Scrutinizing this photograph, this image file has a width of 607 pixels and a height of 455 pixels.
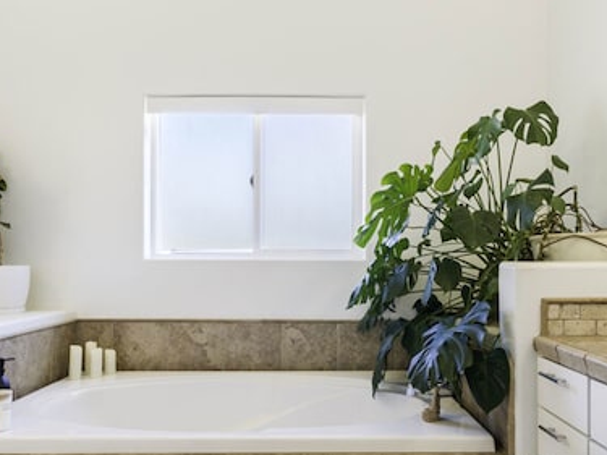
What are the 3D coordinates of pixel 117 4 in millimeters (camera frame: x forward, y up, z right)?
(2736, 998, -838)

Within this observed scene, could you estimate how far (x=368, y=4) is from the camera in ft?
8.85

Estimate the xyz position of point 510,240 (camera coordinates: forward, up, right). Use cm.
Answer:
(195, -5, 71)

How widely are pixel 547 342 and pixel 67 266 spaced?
2.09 metres

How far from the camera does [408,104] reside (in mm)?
2658

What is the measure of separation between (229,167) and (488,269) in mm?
1345

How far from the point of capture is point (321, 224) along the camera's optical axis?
272 cm

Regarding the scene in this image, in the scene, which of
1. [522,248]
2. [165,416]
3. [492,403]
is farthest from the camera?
[165,416]

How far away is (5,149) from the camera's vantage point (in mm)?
2713

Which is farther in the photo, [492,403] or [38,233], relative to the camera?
[38,233]

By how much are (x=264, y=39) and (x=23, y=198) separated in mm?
1313

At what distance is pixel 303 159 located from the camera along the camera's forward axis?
2749 millimetres

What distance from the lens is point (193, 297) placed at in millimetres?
2623

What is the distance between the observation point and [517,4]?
2689 millimetres

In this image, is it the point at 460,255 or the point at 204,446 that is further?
the point at 460,255

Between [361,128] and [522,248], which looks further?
[361,128]

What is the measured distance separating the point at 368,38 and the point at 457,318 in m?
1.40

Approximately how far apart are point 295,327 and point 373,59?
127cm

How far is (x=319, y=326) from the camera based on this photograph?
2.57m

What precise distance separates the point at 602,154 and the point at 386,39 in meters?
1.07

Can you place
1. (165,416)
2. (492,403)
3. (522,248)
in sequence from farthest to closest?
(165,416), (522,248), (492,403)

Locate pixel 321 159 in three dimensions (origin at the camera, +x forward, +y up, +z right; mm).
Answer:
(2746, 314, 86)

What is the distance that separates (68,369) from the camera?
8.27 ft
